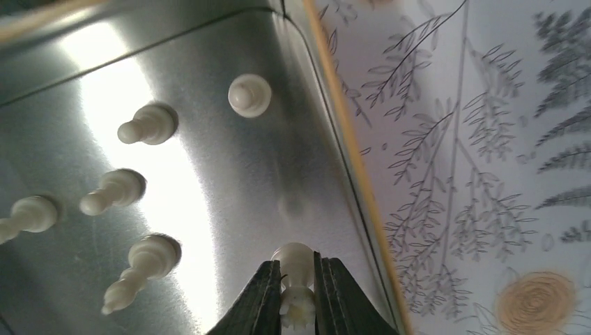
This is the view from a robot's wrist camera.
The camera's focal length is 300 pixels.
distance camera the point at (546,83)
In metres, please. 0.122 m.
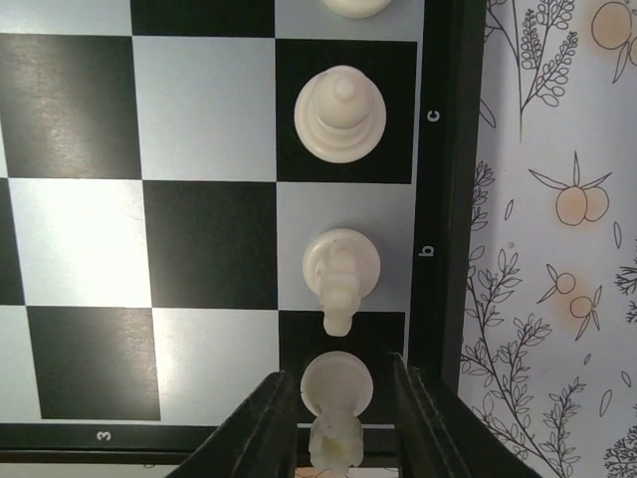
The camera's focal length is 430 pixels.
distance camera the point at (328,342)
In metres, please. 0.108 m.
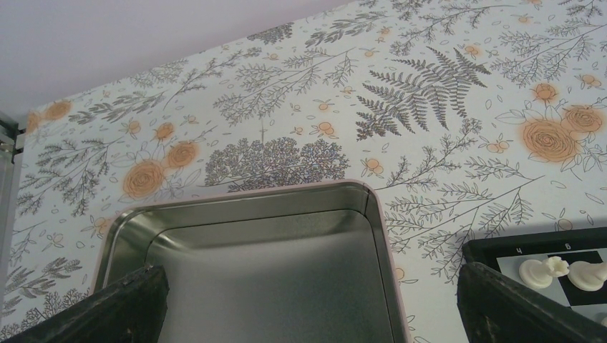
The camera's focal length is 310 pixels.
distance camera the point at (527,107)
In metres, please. 0.284 m.
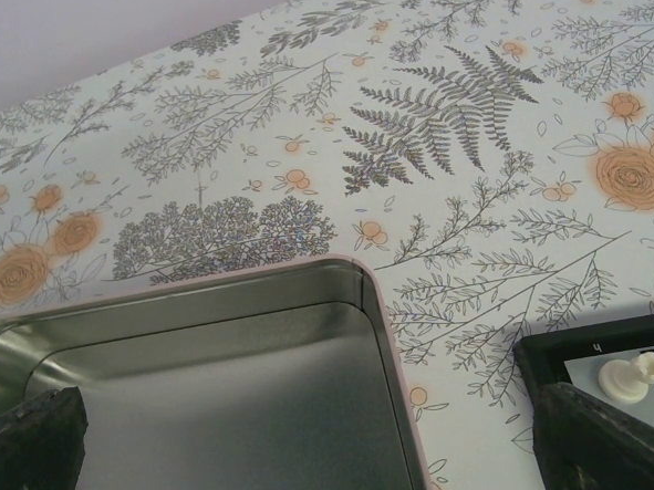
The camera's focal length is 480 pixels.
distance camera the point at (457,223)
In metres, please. 0.273 m.
